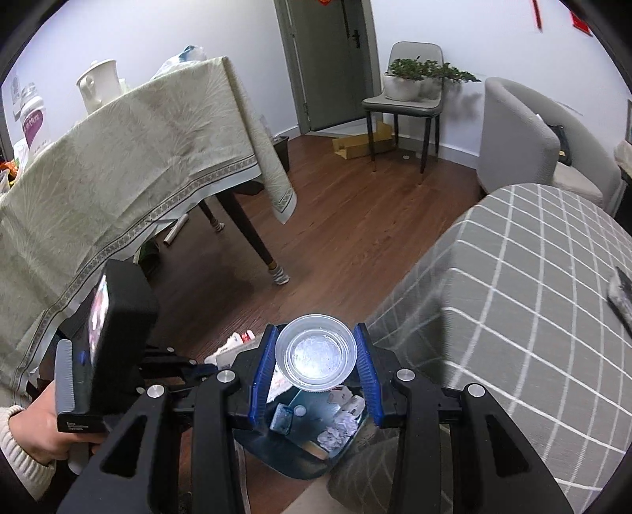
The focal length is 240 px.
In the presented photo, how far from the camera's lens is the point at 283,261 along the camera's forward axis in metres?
0.93

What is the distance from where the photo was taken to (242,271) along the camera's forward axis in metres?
0.93

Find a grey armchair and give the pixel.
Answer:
(529,134)

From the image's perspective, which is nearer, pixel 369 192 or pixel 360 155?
pixel 369 192

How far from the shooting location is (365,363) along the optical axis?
90mm

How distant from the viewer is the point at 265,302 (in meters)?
0.81

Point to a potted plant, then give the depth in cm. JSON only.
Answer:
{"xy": [407, 87], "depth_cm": 94.4}

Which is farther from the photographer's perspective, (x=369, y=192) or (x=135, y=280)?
(x=369, y=192)

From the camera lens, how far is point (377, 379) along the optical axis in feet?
0.25

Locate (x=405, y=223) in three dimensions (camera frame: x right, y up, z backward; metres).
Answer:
(0.388, 0.182, -0.978)

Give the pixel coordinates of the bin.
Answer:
(300, 463)

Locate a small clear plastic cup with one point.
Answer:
(316, 351)

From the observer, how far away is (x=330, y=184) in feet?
4.25

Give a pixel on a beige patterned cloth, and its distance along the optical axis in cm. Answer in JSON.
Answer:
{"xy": [118, 166], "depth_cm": 28.7}

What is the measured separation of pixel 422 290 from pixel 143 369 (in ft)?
0.88

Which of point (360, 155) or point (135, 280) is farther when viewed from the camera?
point (360, 155)

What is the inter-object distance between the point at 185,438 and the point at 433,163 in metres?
1.86

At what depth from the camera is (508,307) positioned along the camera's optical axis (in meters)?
0.12

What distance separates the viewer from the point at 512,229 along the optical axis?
0.17 m

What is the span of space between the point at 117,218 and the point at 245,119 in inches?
12.57

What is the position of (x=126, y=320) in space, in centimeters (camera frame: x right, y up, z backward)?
(-9.3, -2.7, -9.1)

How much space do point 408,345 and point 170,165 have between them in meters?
0.47
